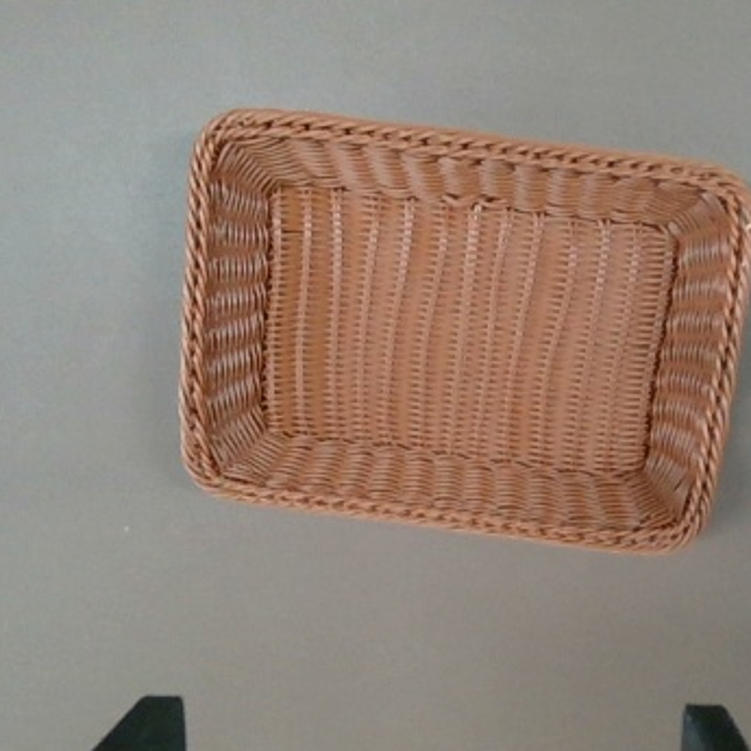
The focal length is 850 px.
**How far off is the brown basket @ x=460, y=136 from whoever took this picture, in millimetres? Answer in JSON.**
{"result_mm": 500}

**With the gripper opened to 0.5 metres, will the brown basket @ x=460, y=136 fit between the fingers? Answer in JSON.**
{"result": true}

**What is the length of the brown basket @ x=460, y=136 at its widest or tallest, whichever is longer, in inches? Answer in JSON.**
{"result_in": 13.5}

